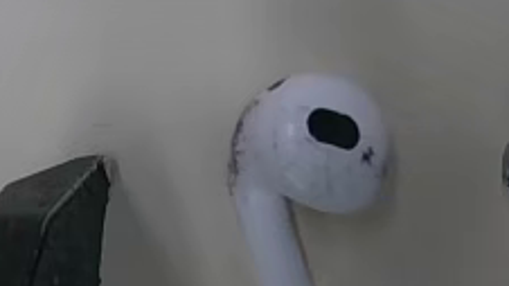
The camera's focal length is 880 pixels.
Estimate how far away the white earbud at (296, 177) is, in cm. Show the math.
Actual size ≈ 2.3 cm
Edge pixels: (252, 258), (351, 81)
Apparent size = √((351 - 252)² + (258 - 81)²) = 203 px
Depth = focal length × actual size / apparent size = 880 × 2.3 / 203 = 10.0 cm
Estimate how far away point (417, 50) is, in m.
0.098
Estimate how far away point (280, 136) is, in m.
0.096
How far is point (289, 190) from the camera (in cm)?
9.7
